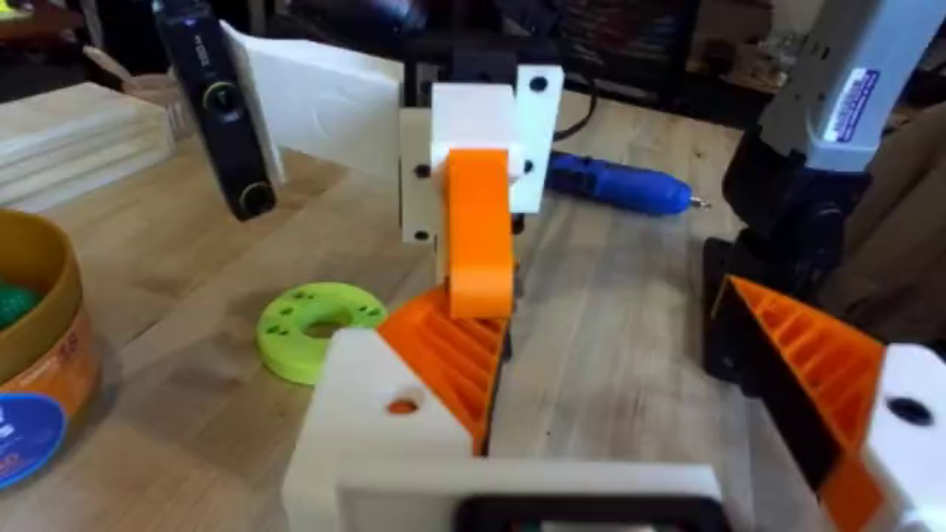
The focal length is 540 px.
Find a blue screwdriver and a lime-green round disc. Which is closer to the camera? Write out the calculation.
Blue screwdriver: at (642, 191), depth ~ 58.4 cm
Lime-green round disc: at (320, 308), depth ~ 39.6 cm
Depths: 39.6 < 58.4
Closer to the camera: lime-green round disc
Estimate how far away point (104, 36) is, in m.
2.16
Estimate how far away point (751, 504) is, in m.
0.33
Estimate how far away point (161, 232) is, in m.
0.47
